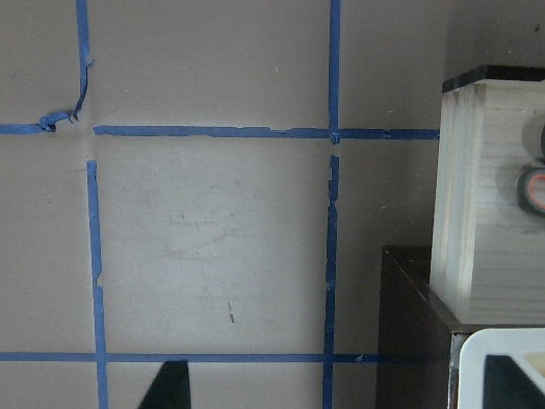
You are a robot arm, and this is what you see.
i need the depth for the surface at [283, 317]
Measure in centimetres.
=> Approx. 50.8 cm
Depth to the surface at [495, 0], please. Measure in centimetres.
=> Approx. 44.9 cm
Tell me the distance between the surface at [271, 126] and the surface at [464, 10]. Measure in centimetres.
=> Approx. 21.5 cm
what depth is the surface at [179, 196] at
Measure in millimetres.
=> Approx. 490 mm
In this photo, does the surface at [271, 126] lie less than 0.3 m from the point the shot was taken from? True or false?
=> False
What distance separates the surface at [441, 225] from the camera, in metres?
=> Approx. 0.355 m
